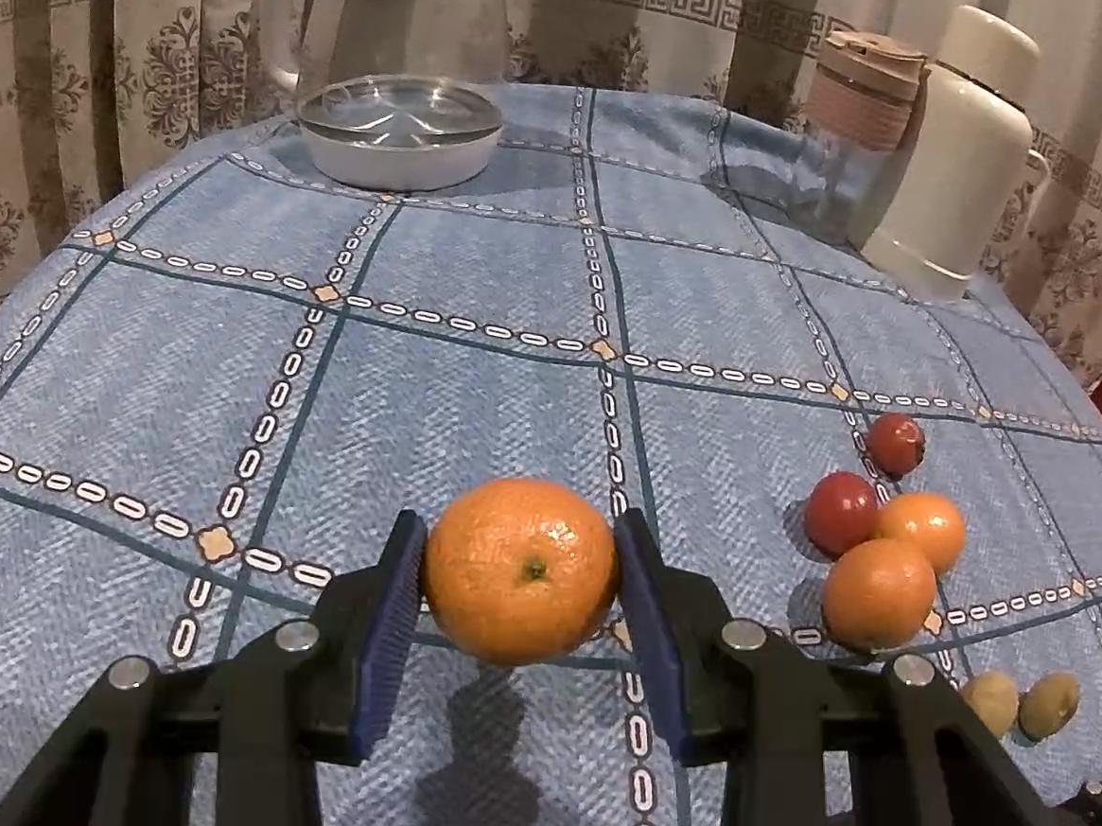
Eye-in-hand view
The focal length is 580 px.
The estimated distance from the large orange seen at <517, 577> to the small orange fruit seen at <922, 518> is 16.0 cm.
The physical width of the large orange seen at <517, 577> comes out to 3.7 cm.
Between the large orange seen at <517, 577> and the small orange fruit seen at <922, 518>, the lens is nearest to the large orange.
